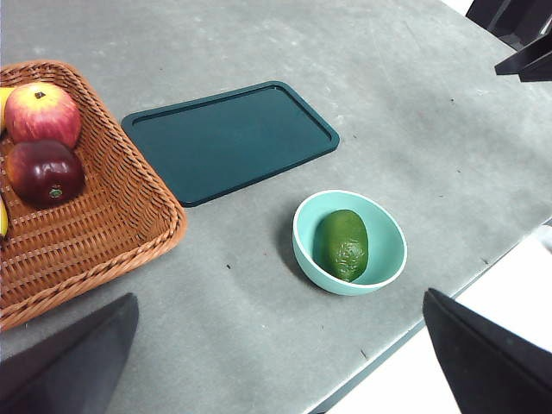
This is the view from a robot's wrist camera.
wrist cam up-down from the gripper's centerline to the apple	Up by 0.023 m.
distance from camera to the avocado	0.397 m.
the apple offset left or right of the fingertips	Left by 0.234 m.
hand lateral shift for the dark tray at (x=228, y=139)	Left by 0.072 m.
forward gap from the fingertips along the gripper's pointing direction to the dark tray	0.411 m.
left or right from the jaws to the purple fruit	Left.
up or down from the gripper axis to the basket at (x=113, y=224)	Down.
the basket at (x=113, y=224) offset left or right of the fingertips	Left by 0.171 m.
